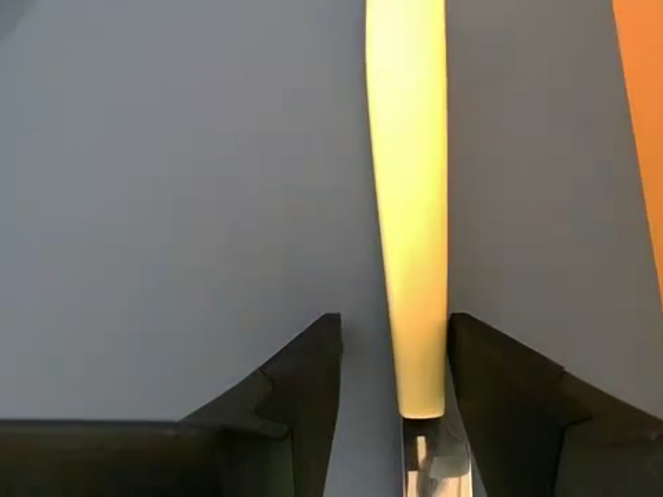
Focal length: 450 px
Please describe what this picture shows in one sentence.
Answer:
A utensil with a pale yellow handle and a shiny metal end lies on a grey surface between two dark gripper fingers, with an orange area at the right edge.
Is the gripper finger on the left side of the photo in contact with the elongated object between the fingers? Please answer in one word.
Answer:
No
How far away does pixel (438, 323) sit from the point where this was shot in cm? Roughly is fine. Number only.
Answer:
10
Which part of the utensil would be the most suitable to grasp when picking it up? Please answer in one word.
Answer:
Handle
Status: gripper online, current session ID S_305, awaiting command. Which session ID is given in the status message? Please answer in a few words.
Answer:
Session S_305
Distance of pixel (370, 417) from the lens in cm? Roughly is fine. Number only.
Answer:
10
